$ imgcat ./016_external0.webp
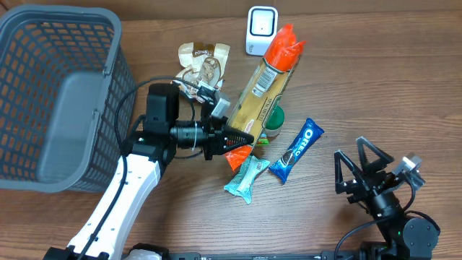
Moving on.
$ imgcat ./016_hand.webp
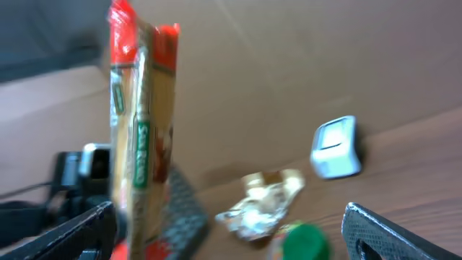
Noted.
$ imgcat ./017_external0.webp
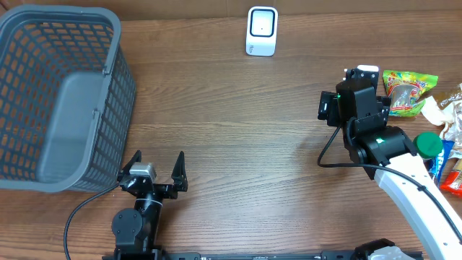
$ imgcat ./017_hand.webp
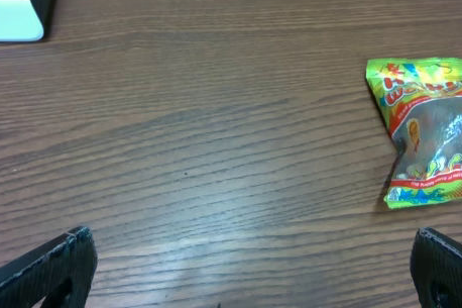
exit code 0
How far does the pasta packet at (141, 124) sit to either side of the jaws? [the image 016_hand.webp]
Left: 8.6 centimetres
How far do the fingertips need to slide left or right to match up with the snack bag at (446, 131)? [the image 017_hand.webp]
Right: 15.8 centimetres
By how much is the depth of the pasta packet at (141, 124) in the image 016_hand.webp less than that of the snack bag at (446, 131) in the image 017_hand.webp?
3.9 centimetres
